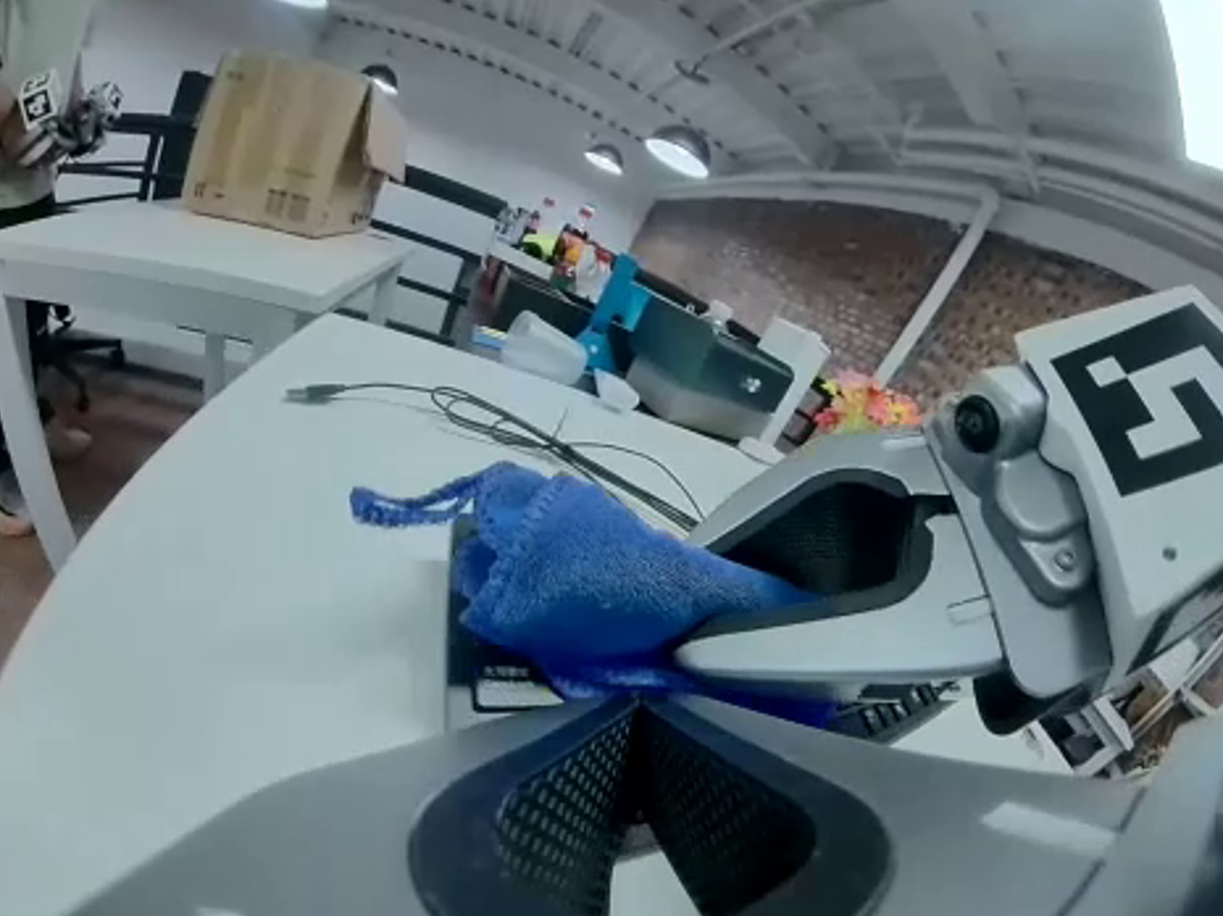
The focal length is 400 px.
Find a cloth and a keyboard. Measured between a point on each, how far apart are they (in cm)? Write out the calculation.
Cloth: at (561, 572), depth ≈ 10.2 cm
Keyboard: at (501, 677), depth ≈ 11.4 cm
Difference in the image plane ≈ 4.2 cm
Depth difference = 11.4 − 10.2 = 1.2 cm
Distance = √(difference in the image plane² + depth difference²) = √(4.2² + 1.2²) = 4.4 cm
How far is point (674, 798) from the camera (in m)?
0.087
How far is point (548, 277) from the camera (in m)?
0.735
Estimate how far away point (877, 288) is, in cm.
222.6
